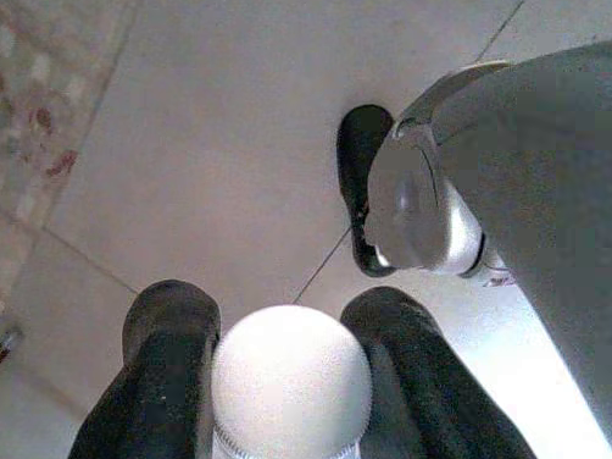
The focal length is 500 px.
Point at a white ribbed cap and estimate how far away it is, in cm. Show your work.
Location: (290, 372)
Opposite edges: (212, 392), (371, 392)
Apparent size = 371 - 212 = 159 px
Real size: about 2.6 cm
Distance from the camera = focal length * real size / apparent size = 500 * 2.6 / 159 = 8.2 cm
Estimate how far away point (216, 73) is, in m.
0.58
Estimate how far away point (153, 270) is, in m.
0.67
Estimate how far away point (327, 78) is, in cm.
55.2
